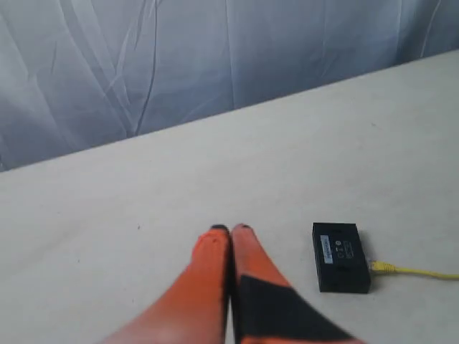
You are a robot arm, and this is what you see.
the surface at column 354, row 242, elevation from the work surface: 3.2 centimeters
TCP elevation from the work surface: 27.6 centimeters
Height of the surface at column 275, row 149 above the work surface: 0.0 centimeters
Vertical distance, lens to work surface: 37.3 centimeters
